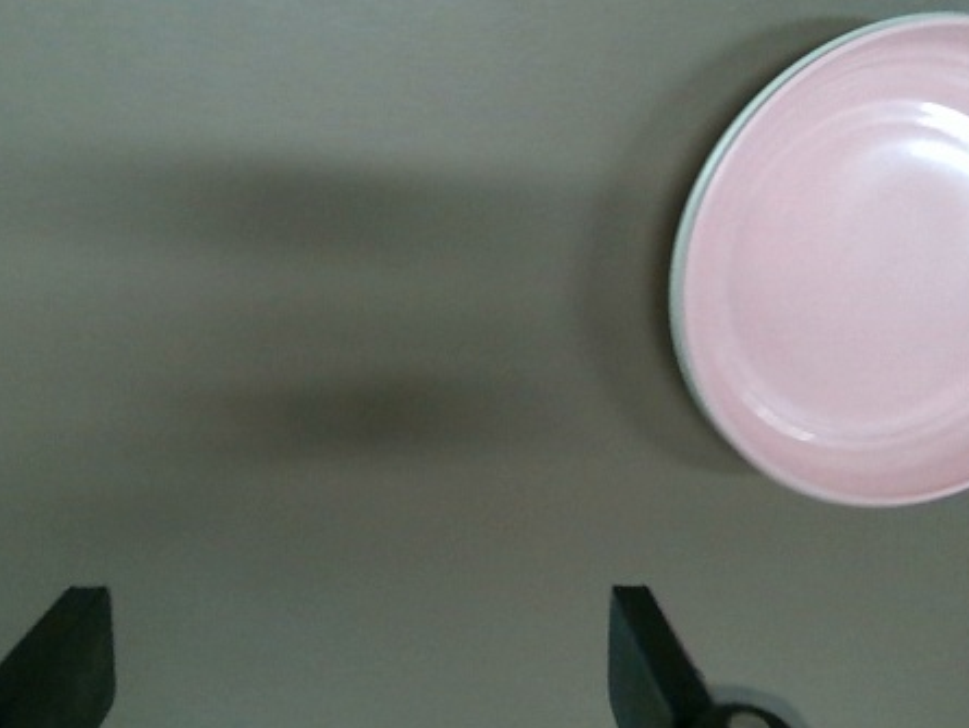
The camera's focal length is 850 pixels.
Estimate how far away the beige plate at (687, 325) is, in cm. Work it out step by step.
Physical size ≈ 20.2 cm
Edges: (887, 22), (887, 504)
Apparent size = 504 - 22 = 482 px
Depth = focal length * physical size / apparent size = 850 * 20.2 / 482 = 35.6 cm
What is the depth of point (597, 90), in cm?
32.8
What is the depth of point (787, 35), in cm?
33.1
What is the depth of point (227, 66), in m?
0.310
